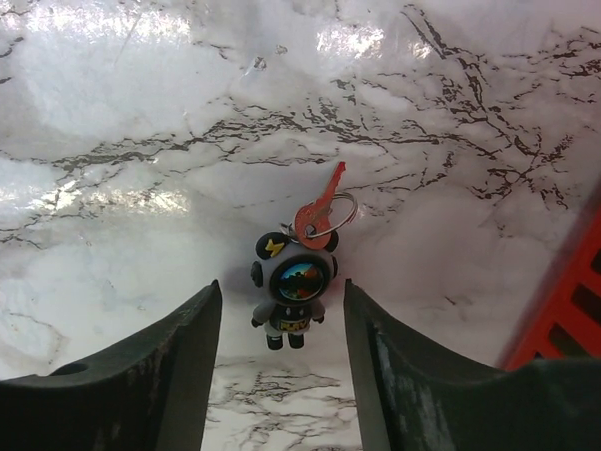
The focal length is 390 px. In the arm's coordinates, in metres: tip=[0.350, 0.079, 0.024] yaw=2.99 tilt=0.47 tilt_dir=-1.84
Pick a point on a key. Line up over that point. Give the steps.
Key: pixel (311, 217)
Spot straight below the gripper: (281, 294)
Offset right in the image ≈ 0.010 m
Offset up in the image ≈ 0.033 m
Image right, in the arm's axes = (cos(yaw), sin(yaw)) = (cos(2.99), sin(2.99)) = (-0.989, 0.151)
Image up, in the arm's axes = (-sin(yaw), cos(yaw)) = (-0.151, -0.989)
Move = offset right × image right + offset up × image up = 0.010 × (-0.989, 0.151) + 0.033 × (-0.151, -0.989) = (-0.015, -0.031) m
Target = tip + move = (0.350, 0.079) + (-0.015, -0.031) = (0.335, 0.048) m
Distance to move = √((-0.015)² + (-0.031)²) = 0.034 m
Lined up before moving (within 0.02 m)? 0.034 ≥ 0.02, so no
